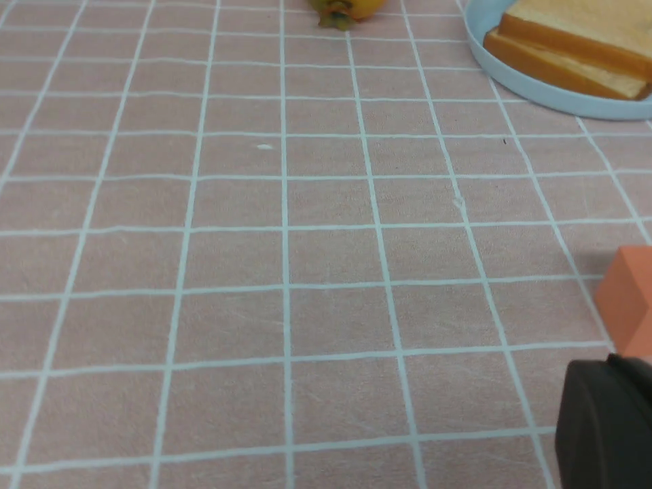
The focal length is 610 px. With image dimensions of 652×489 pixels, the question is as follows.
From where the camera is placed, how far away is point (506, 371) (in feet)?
0.847

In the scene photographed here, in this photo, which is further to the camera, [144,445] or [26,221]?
[26,221]

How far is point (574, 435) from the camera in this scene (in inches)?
3.95

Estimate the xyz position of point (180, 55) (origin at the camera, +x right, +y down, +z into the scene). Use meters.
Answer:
(-0.097, -0.126, 0.421)

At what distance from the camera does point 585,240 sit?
1.035ft

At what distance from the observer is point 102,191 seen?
1.072 ft

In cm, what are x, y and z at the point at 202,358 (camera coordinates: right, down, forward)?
(-5.1, 4.7, 25.9)

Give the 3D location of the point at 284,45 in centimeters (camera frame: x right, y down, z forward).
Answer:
(-2.9, -14.1, 43.8)

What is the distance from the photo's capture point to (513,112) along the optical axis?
395 millimetres

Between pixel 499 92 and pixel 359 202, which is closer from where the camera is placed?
pixel 359 202

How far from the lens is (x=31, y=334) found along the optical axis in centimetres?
26.5

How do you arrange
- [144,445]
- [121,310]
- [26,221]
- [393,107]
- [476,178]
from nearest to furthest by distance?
[144,445], [121,310], [26,221], [476,178], [393,107]

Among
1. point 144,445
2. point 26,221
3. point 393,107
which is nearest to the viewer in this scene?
point 144,445

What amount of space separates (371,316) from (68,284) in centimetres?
13.6

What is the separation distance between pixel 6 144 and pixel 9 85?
0.193 ft

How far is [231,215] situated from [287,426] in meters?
0.122

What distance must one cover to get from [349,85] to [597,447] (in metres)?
0.352

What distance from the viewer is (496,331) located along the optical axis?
27.3 centimetres

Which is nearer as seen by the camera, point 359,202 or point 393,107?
point 359,202

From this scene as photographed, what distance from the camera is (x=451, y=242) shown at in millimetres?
310

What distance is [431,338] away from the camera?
0.883 feet

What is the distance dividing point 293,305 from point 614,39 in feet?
0.934

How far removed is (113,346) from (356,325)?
10.3cm
